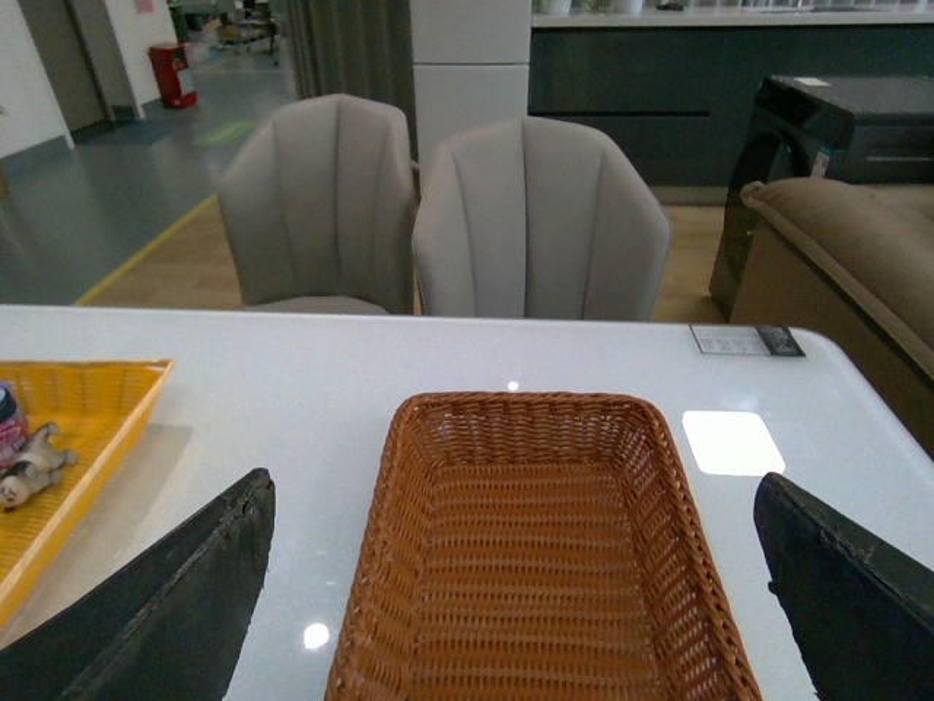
**The basket at column 536, row 565 — how much sideways and how much up or down to line up, in millimetres?**
Right 47mm, down 308mm

**How far must I push the gripper forward so the fingertips line up with the basket at column 536, row 565, in millimetres?**
244mm

